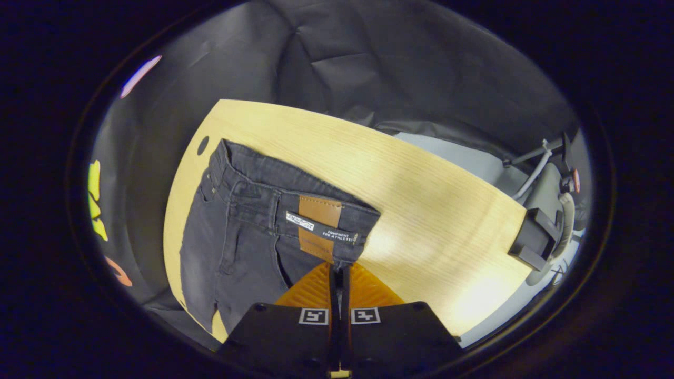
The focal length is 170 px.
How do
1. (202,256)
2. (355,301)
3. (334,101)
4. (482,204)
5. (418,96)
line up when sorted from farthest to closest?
1. (334,101)
2. (418,96)
3. (202,256)
4. (482,204)
5. (355,301)

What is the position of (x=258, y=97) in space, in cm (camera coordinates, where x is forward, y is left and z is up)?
(47.3, 29.3, 40.1)

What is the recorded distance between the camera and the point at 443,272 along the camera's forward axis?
0.381ft

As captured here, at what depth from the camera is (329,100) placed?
73.3cm

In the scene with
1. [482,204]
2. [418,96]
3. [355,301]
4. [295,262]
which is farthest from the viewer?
[418,96]

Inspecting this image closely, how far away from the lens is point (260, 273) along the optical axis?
166 mm

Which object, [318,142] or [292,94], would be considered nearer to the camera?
[318,142]

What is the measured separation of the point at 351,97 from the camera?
692 mm

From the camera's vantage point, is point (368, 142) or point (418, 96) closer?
point (368, 142)

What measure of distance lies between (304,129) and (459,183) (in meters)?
0.188

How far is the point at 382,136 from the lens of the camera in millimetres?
162

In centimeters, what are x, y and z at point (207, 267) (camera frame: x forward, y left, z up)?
(20.0, 22.8, -14.5)

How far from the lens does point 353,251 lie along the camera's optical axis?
0.138 meters

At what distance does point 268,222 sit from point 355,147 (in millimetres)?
132

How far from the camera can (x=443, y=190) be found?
13.3cm

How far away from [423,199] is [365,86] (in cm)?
74.1

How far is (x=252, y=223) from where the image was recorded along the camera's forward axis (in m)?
0.185

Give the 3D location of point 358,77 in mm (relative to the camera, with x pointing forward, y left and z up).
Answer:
(575, -92, 584)

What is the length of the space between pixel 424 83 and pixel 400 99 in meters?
0.155

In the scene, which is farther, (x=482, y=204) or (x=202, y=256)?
(x=202, y=256)

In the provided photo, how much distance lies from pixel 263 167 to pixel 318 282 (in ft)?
0.516

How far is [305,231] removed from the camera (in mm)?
154

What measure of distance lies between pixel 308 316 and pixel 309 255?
96 mm
